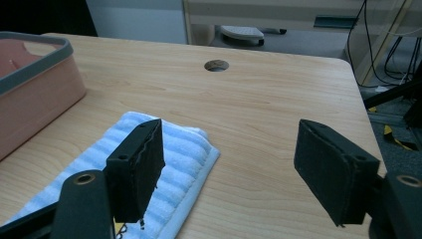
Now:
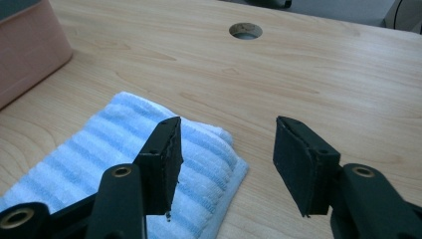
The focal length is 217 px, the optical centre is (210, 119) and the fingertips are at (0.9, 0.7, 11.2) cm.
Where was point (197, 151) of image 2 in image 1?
[183, 143]
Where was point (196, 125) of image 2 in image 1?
[181, 127]
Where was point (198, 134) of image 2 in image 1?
[183, 133]
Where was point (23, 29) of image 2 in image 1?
[57, 75]
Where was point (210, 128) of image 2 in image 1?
[191, 129]
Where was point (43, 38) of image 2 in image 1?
[68, 80]
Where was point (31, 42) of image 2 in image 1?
[61, 83]
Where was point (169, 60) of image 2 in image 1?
[160, 90]
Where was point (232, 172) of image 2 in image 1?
[207, 155]
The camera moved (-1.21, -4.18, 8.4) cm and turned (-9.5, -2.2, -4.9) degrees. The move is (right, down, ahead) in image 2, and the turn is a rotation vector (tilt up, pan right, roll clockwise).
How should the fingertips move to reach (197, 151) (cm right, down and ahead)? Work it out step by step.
Same point in image 1: (183, 143)
Lens distortion: small
Corrected for the turn = (183, 143) rotated by (9.5, 2.2, 4.9) degrees = (191, 105)
Shift in y = 105 - 151 = -46 px
Pixels from centre = 105 - 119 = -14 px
Depth = (focal length · move down - pixels from centre · move ahead) / shift = (217 · (-4.18) - (-14) · 8.4) / (-46) = (-907.06 - (-117.6)) / (-46) = -789.46 / (-46) = 17.2 cm
Right of the camera = (x - centre x) · depth / focal length = (197 - 210) · 17.2 / 217 = -1.0 cm
Down from the camera = (y - centre y) · depth / focal length = (151 - 119) · 17.2 / 217 = 2.5 cm
Offset = (right, down, depth) - fingertips = (-1.0, 2.5, 17.2) - (0.9, 0.7, 11.2) = (-1.9, 1.8, 6.0) cm
Would closing now pinch that exact spot? no
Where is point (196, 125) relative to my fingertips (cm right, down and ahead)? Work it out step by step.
Same point in image 1: (181, 127)
Lens distortion: small
Corrected for the turn = (181, 127) rotated by (9.5, 2.2, 4.9) degrees = (190, 89)
Shift in y = 89 - 125 = -36 px
Pixels from centre = 89 - 119 = -30 px
Depth = (focal length · move down - pixels from centre · move ahead) / shift = (217 · (-4.18) - (-30) · 8.4) / (-36) = (-907.06 - (-252)) / (-36) = -655.06 / (-36) = 18.2 cm
Right of the camera = (x - centre x) · depth / focal length = (196 - 210) · 18.2 / 217 = -1.2 cm
Down from the camera = (y - centre y) · depth / focal length = (125 - 119) · 18.2 / 217 = 0.5 cm
Offset = (right, down, depth) - fingertips = (-1.2, 0.5, 18.2) - (0.9, 0.7, 11.2) = (-2.1, -0.2, 7.0) cm
Would closing now pinch that exact spot? no
